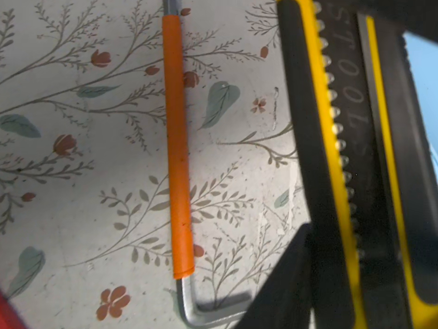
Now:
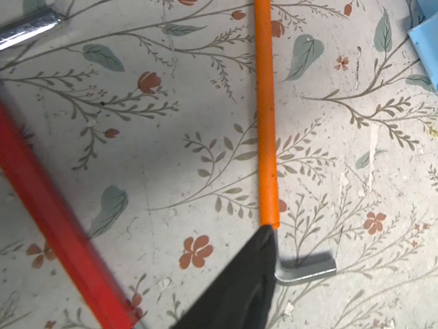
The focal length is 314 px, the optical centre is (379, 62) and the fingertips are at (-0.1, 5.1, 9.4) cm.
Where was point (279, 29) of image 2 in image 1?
[193, 79]
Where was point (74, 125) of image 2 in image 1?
out of view
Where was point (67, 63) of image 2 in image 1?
out of view
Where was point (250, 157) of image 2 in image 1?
[165, 206]
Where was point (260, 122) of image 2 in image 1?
[171, 173]
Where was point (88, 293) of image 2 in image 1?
out of view
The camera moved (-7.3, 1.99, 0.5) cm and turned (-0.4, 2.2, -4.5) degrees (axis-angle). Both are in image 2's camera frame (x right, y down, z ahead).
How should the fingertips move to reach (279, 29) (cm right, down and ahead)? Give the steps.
Match in image 1: (193, 79)
Lens distortion: small
With the camera's turn undone = (193, 79) rotated by (0.4, -2.2, 4.5) degrees = (176, 62)
Disparity in x = 176 - 279 = -103 px
Pixels from centre = 176 - 379 = -203 px
Depth = (focal length * move right - pixels from centre * move ahead) / disparity = (314 * (-7.3) - (-203) * 0.5) / (-103) = (-2292.2 - (-101.5)) / (-103) = -2190.7 / (-103) = 21.3 cm
Right of the camera = (x - centre x) * depth / focal length = (279 - 379) * 21.3 / 314 = -6.8 cm
Down from the camera = (y - centre y) * depth / focal length = (29 - 62) * 21.3 / 314 = -2.2 cm
From the fingertips = (right, down, depth) - fingertips = (-6.8, -2.2, 21.3) - (-0.1, 5.1, 9.4) = (-6.7, -7.3, 11.9) cm
Is that point where the fingertips would close? no
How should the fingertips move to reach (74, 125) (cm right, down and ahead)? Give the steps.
Match in image 1: out of view, so can't triangulate
Depth by eye: about 16.9 cm
Right of the camera: about -16.5 cm
Down from the camera: about 3.2 cm
From the fingertips = (right, down, depth) - fingertips = (-16.5, 3.2, 16.9) - (-0.1, 5.1, 9.4) = (-16.4, -1.9, 7.5) cm
Is that point where the fingertips would close? no
